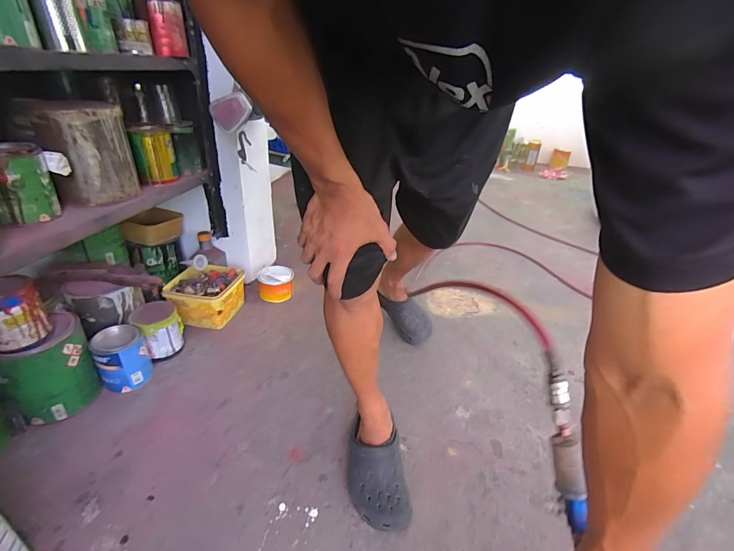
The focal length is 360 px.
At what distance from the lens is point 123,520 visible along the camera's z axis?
0.655 meters

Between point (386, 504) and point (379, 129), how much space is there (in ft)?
2.117

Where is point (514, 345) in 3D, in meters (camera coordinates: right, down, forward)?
(0.476, 0.224, 1.160)

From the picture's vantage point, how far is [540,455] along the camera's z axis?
814mm

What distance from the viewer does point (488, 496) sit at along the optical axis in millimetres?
728

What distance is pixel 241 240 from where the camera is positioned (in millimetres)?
1249

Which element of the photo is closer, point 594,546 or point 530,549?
point 594,546

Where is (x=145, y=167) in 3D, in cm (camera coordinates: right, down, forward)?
(-57.6, -28.0, 93.5)

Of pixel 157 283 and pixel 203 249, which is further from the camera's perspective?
pixel 203 249

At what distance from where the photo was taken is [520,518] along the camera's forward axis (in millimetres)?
694

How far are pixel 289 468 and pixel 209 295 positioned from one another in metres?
0.575

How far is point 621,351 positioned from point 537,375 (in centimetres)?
90.9

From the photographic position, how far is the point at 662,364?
0.690ft

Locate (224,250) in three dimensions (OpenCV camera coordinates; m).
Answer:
(-0.504, -0.088, 1.273)

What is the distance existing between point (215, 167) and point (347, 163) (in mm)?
849

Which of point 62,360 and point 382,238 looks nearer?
point 382,238

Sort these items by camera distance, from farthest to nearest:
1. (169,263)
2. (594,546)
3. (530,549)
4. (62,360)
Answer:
(169,263) > (62,360) > (530,549) > (594,546)

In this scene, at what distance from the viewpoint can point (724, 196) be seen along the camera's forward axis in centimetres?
15.7

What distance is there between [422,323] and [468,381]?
219 millimetres

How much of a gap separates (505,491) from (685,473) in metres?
0.611

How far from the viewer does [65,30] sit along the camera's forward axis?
2.281 ft

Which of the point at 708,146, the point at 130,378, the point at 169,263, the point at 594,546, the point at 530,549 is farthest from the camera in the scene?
the point at 169,263

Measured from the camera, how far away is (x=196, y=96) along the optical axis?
3.382 feet
